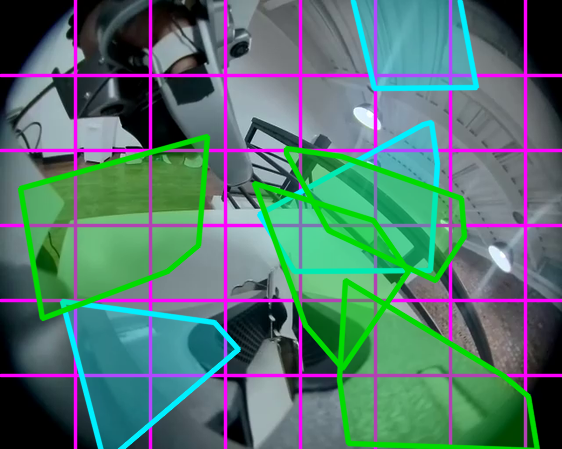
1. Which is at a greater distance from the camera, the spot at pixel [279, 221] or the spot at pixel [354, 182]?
The spot at pixel [354, 182].
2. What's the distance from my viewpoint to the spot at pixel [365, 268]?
34.6 cm.
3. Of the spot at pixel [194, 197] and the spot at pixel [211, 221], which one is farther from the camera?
The spot at pixel [194, 197].
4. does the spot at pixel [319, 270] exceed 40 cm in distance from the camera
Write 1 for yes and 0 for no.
0
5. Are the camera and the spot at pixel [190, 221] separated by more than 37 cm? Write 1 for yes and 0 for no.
0
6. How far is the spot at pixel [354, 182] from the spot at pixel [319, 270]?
53.5 cm.
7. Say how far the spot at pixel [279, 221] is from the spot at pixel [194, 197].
146.6 cm.
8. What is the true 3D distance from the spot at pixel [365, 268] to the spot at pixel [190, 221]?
43.2 cm.
